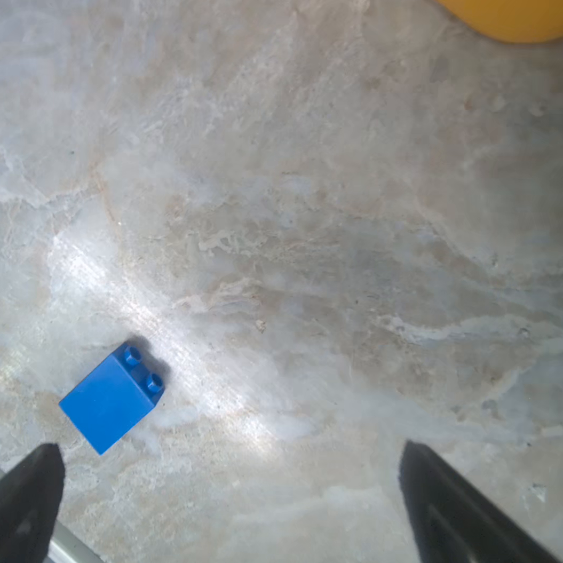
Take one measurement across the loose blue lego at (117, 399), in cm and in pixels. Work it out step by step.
Physical size ≈ 3.1 cm
Edge pixels: (92, 371), (138, 422)
Size in the image = √((138 - 92)² + (422 - 371)²) = 69 px
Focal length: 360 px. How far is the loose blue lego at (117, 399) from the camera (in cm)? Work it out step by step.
Distance = focal length · physical size / size in the image = 360 · 3.1 / 69 = 16.2 cm
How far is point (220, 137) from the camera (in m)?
0.168
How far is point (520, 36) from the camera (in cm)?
13.7
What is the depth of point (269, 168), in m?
0.167
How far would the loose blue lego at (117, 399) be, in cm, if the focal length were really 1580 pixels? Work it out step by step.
Distance = focal length · physical size / size in the image = 1580 · 3.1 / 69 = 71.0 cm
